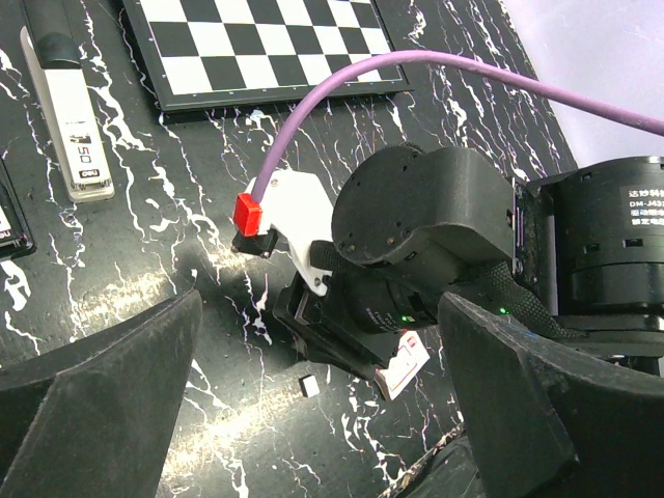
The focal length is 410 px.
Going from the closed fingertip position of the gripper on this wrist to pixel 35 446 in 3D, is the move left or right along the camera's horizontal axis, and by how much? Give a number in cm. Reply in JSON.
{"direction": "left", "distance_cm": 4.4}

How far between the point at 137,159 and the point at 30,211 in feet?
0.292

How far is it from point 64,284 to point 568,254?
1.058ft

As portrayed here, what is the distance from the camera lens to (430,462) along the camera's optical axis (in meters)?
0.418

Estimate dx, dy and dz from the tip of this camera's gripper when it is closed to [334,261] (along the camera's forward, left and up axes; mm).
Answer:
(104, -8, 12)

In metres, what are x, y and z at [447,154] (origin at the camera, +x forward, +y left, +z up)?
(0.161, -0.049, 0.039)

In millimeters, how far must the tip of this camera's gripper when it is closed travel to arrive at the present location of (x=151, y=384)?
63

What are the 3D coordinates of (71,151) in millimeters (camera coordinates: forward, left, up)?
(285, 179, 71)

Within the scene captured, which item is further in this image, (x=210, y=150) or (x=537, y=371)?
(x=210, y=150)

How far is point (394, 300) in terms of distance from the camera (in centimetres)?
24.5

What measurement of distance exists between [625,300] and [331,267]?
152mm

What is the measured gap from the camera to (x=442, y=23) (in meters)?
0.616

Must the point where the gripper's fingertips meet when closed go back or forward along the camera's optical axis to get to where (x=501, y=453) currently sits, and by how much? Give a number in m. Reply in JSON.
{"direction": "back", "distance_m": 0.051}

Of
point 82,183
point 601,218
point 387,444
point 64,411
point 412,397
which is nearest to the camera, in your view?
point 64,411

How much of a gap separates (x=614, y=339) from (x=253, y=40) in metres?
0.395

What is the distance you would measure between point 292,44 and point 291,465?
0.413 meters

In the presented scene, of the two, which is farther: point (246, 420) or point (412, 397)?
point (412, 397)

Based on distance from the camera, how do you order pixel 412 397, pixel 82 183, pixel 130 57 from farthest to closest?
pixel 412 397 → pixel 130 57 → pixel 82 183

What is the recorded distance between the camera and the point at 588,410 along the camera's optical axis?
0.218 feet

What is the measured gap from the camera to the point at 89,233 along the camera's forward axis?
0.312 meters

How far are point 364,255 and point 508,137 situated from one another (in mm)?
561

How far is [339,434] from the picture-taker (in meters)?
0.375

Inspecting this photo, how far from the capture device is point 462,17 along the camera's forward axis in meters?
0.647

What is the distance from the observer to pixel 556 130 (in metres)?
0.712

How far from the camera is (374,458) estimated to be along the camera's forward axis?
1.267 feet

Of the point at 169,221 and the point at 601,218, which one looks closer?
the point at 601,218

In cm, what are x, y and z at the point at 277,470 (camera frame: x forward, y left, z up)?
(33.9, 3.9, -18.3)
